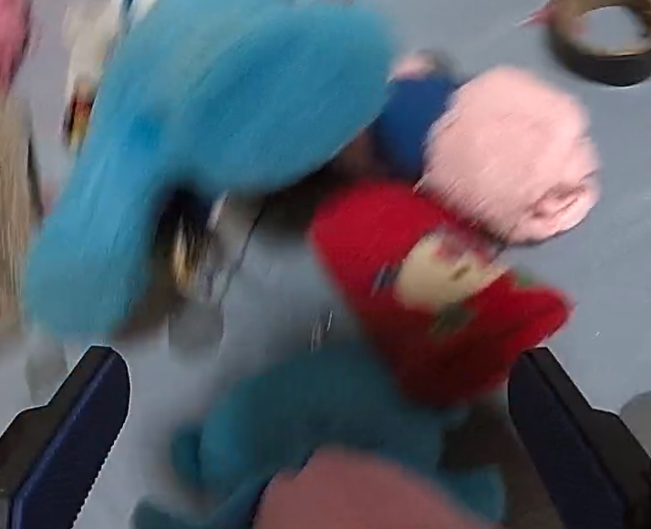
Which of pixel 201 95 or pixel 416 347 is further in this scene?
pixel 416 347

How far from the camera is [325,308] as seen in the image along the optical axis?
0.208 metres

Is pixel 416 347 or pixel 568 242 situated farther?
pixel 568 242

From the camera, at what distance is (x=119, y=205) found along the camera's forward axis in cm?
17.6

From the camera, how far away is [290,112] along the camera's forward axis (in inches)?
4.88

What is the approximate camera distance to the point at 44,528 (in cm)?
7.1

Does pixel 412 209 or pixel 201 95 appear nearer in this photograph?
pixel 201 95

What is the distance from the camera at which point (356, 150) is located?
0.192 meters

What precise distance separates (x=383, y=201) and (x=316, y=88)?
6.4cm

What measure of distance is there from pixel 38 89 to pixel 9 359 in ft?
0.636

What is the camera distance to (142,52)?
16.6 centimetres

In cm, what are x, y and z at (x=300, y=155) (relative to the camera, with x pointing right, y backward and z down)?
(-0.6, -13.3, -2.6)

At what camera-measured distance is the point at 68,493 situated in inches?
3.19

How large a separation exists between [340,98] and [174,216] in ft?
0.319

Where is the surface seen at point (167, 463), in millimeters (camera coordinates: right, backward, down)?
(-65, -216, 84)

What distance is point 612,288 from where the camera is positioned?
0.165 meters

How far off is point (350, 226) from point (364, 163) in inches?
1.14
